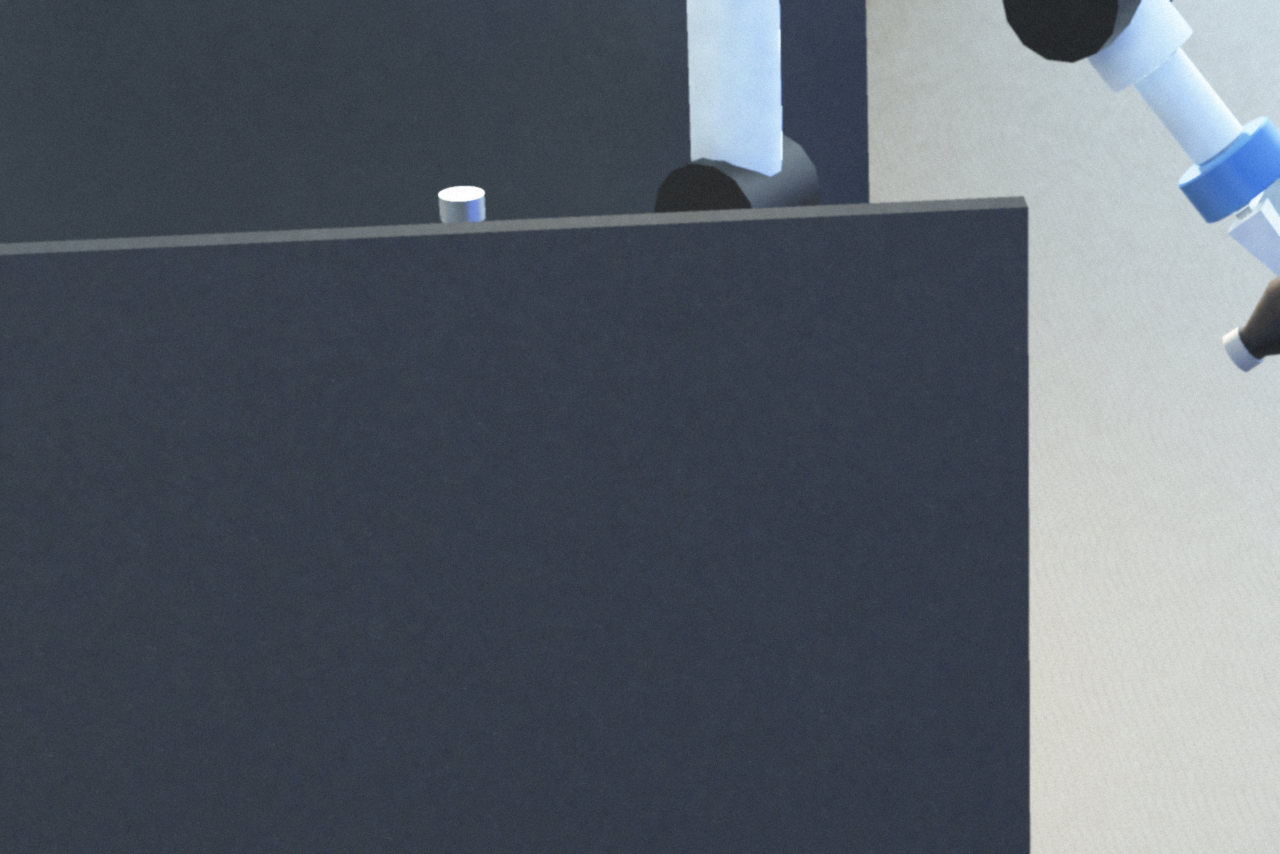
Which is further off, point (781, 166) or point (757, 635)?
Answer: point (781, 166)
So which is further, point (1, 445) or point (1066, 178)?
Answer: point (1066, 178)
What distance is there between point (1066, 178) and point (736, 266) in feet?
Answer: 12.0
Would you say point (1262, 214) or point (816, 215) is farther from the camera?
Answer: point (1262, 214)
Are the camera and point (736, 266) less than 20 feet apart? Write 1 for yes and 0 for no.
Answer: 1
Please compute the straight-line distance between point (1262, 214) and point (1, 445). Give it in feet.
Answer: 3.1
